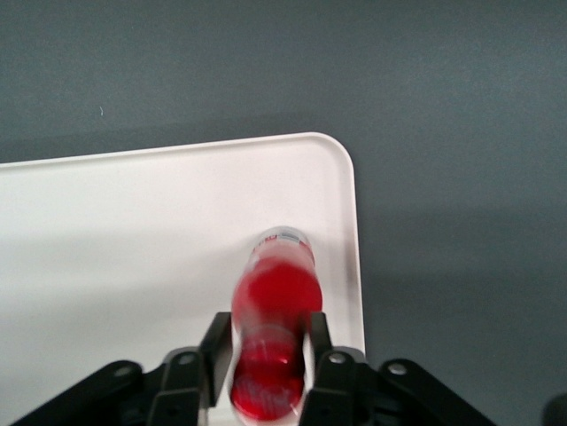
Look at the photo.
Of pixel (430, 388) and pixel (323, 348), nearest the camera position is pixel (430, 388).
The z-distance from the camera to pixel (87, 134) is 286 mm.
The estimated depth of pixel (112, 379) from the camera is 98 mm.
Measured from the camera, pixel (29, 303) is 308 mm away.
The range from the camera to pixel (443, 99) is 286 mm.
